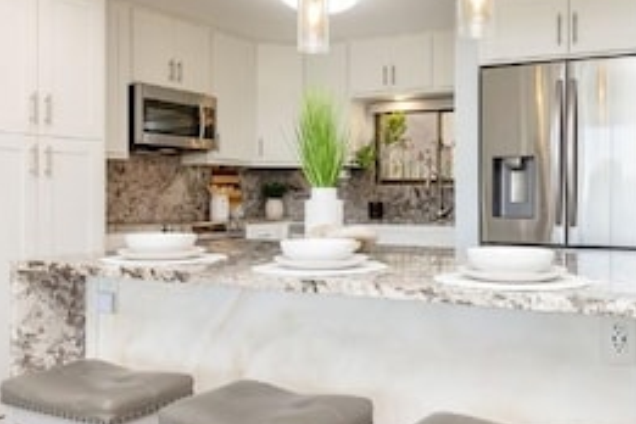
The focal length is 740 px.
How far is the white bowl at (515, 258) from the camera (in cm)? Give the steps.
Edge pixels: (466, 258), (555, 260)
True size ≈ 19.3 cm
Size in pixels = √((555 − 466)² + (260 − 258)²) = 89 px
Distance from the camera = focal length × true size / size in pixels = 740 × 19.3 / 89 = 160.5 cm
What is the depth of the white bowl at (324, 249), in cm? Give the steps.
Edge pixels: (280, 249), (358, 249)
True size ≈ 19.6 cm
Size in pixels = 358 − 280 = 78 px
Distance from the camera = focal length × true size / size in pixels = 740 × 19.6 / 78 = 185.9 cm
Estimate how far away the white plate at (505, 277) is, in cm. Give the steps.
Edge pixels: (460, 275), (564, 275)
True size ≈ 22.5 cm
Size in pixels = 564 − 460 = 104 px
Distance from the camera = focal length × true size / size in pixels = 740 × 22.5 / 104 = 160.1 cm
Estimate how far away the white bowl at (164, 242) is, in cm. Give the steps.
Edge pixels: (124, 243), (197, 239)
True size ≈ 20.4 cm
Size in pixels = √((197 − 124)² + (243 − 239)²) = 73 px
Distance from the camera = focal length × true size / size in pixels = 740 × 20.4 / 73 = 206.8 cm
